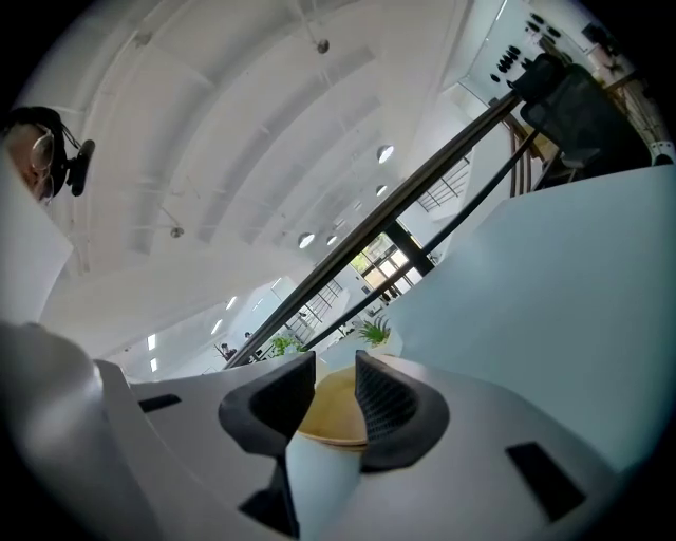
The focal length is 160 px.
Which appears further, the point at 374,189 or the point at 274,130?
the point at 374,189

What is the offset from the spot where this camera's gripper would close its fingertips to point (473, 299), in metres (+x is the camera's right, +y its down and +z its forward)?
(0.241, -0.011, 0.117)

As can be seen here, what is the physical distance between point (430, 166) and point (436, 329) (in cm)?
55.0

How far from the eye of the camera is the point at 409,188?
0.492m

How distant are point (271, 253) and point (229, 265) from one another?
5.415ft

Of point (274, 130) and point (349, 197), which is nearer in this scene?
point (274, 130)

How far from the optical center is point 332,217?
19.057ft

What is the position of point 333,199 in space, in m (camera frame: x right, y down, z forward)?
(-0.126, -2.551, 5.084)

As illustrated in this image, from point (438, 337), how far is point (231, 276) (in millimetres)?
3975

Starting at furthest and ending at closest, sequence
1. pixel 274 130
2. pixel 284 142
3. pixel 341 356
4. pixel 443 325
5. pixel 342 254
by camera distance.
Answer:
pixel 284 142 → pixel 274 130 → pixel 342 254 → pixel 341 356 → pixel 443 325

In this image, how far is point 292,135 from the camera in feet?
8.419

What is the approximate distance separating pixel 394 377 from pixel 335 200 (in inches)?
225.18

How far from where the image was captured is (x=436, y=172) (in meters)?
0.465

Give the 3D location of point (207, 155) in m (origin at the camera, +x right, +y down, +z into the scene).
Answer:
(-2.057, -1.894, 1.767)

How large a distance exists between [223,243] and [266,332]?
3.886 meters

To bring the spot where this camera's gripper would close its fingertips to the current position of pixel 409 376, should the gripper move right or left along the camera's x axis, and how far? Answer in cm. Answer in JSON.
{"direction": "right", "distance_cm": 4.0}

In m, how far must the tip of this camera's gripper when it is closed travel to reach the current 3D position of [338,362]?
0.403

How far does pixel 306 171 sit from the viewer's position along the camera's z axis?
3.633 m

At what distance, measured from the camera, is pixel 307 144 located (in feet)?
9.753

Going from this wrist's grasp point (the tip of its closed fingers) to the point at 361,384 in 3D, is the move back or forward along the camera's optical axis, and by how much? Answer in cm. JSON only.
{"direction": "back", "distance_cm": 1.9}

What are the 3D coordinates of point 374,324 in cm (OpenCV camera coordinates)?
(7.0, 9.4, 28.7)

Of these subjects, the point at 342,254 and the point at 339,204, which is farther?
the point at 339,204

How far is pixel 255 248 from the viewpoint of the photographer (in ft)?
14.217

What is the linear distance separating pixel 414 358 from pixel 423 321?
9.2cm

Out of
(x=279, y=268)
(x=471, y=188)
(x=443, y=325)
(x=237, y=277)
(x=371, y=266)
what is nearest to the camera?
(x=443, y=325)

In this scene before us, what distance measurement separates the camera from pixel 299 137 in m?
2.712

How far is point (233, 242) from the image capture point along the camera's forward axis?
12.379 feet
